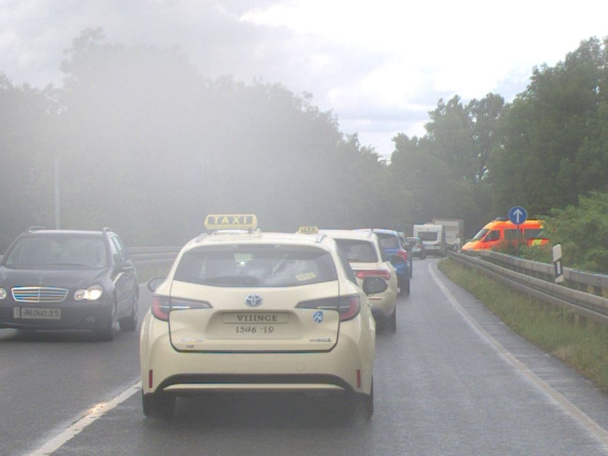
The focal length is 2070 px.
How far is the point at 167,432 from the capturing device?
14927 millimetres

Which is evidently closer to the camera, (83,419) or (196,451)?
(196,451)

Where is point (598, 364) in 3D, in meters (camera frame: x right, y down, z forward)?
(3.13, 1.44, 21.94)

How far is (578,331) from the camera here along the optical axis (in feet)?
85.9

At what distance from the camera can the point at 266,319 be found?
14.8 m

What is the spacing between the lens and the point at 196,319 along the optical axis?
48.7ft

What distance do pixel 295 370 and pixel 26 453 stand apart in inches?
82.2

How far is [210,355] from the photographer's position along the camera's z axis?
48.4ft

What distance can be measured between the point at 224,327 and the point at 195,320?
212 millimetres

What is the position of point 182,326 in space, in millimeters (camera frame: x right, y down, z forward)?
(-867, 695, 14816)

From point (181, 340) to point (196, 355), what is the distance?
6.2 inches

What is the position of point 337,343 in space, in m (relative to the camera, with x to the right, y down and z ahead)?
(0.24, 0.82, 14.76)

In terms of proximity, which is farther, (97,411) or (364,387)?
(97,411)

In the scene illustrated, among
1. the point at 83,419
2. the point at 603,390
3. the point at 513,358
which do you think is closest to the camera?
the point at 83,419

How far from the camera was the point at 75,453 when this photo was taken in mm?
13471

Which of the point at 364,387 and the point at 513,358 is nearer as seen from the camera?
the point at 364,387

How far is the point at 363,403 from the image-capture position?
15.2 m

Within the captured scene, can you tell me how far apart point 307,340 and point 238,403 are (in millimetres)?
699

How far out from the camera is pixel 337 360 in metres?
14.7

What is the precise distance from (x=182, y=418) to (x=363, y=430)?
135cm

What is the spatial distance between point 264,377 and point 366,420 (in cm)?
91

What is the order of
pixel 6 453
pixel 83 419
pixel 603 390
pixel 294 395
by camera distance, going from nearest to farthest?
pixel 6 453 < pixel 294 395 < pixel 83 419 < pixel 603 390

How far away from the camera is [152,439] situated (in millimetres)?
14664
